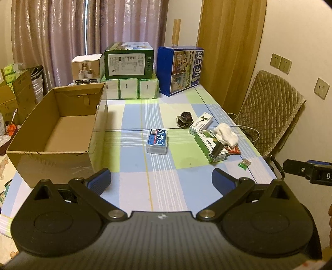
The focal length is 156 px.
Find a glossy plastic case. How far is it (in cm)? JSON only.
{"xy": [157, 141], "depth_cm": 43.6}
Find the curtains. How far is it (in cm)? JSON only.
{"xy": [62, 41], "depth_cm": 117.9}
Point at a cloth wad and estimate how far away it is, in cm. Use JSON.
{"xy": [226, 134], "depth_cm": 46.8}
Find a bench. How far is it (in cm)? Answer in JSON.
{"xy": [133, 183], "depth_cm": 35.4}
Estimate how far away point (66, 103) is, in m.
0.497
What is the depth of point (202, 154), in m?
0.452
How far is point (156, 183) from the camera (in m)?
0.360
